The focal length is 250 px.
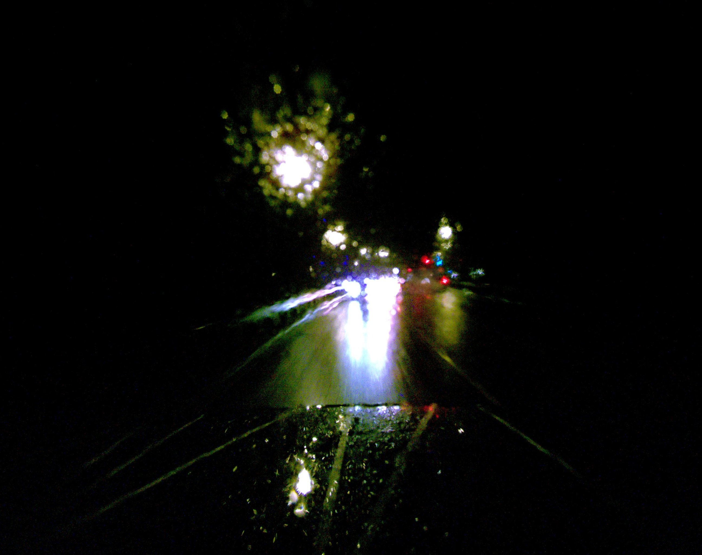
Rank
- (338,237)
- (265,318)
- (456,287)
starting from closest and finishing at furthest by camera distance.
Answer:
(265,318) < (456,287) < (338,237)

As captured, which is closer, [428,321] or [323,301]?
[428,321]

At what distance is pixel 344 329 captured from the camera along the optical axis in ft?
26.0

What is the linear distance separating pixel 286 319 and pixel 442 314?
20.6ft

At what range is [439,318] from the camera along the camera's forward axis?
9247 mm

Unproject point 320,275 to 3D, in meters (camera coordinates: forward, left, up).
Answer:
(31.74, 4.10, 0.66)

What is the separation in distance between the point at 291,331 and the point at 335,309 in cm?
524

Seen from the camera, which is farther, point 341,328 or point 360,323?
point 360,323

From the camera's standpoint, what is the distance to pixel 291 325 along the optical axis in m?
8.51

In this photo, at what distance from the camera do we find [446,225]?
55.8m

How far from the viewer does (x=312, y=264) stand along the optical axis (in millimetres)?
29155

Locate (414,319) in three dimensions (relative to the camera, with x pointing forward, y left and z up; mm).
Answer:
(9285, -2330, -1464)

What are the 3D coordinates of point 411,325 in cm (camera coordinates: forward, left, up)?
(819, -196, -149)

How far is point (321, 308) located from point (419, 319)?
555 cm

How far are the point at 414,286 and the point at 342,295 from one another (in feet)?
19.4

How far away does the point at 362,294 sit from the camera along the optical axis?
1721 cm

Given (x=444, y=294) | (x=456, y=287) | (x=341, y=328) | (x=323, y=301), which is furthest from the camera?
(x=456, y=287)

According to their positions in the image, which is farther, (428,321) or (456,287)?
(456,287)

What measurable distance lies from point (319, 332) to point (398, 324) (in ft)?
8.80

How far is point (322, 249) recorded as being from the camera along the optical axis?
7138cm

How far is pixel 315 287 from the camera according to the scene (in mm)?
24487

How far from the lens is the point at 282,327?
323 inches

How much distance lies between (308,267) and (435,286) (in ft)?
48.1
